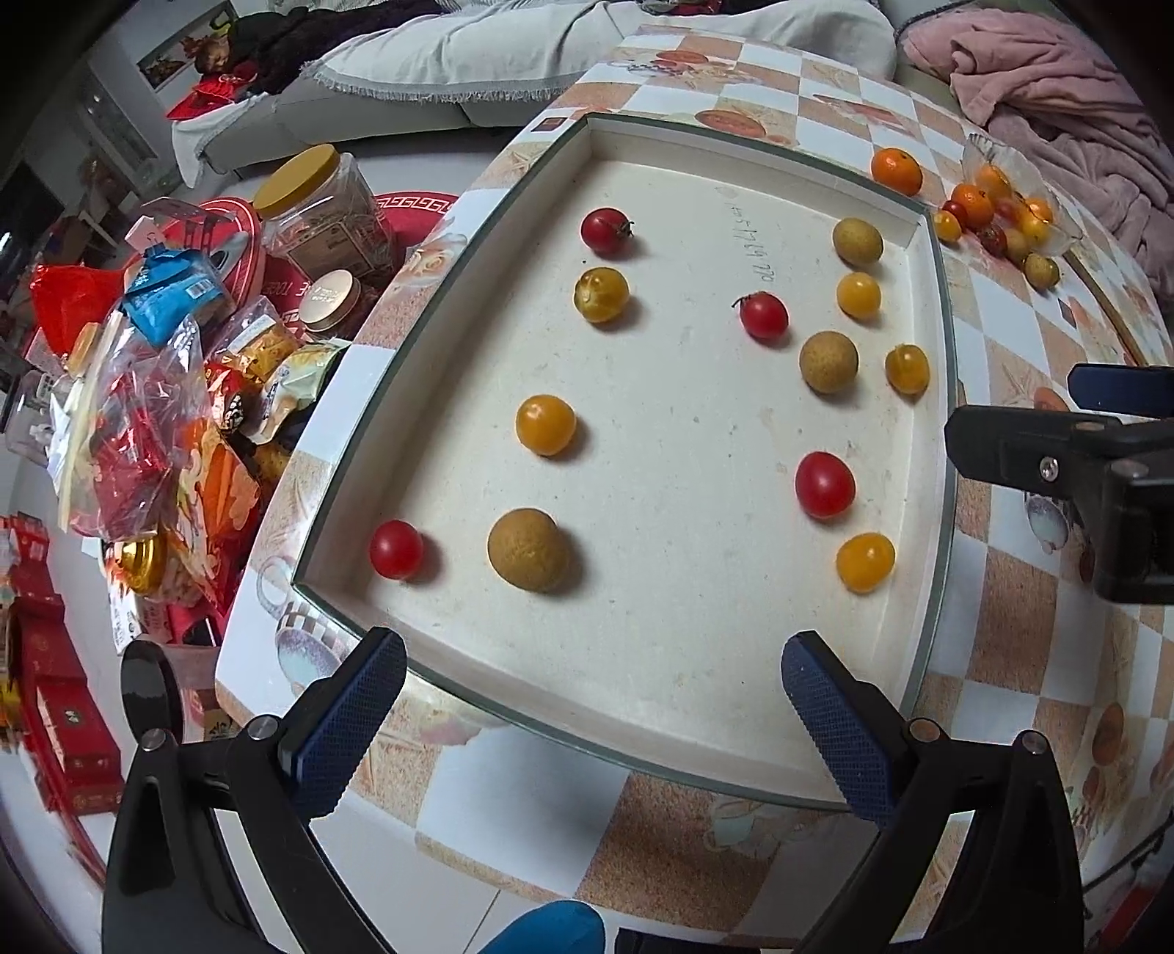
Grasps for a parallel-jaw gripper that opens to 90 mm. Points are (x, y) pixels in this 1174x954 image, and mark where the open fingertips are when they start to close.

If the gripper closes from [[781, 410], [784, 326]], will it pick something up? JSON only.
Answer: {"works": false, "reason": "slips"}

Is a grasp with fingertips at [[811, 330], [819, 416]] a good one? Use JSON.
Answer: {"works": true}

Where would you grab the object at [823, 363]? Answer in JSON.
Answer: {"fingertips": [[810, 319], [832, 433]]}

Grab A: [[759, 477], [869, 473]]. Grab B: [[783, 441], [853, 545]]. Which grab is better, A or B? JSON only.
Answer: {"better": "A", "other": "blocked"}

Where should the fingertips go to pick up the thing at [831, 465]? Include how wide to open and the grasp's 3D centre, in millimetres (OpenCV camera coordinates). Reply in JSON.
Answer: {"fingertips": [[774, 503], [858, 478]], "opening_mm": 38, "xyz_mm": [84, -4, 152]}

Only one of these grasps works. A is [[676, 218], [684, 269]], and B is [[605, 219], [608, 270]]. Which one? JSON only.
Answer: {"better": "B", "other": "misses"}

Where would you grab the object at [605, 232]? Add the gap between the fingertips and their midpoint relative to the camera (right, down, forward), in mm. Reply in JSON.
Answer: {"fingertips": [[537, 256], [674, 235]], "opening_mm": 67, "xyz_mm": [7, -123, 192]}

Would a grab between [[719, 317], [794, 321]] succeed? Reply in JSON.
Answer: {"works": true}

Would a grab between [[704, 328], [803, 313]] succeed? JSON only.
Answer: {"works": true}

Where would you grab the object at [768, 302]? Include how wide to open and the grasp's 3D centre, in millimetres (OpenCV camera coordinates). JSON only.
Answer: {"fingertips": [[719, 340], [795, 311]], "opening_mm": 42, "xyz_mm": [72, -75, 174]}

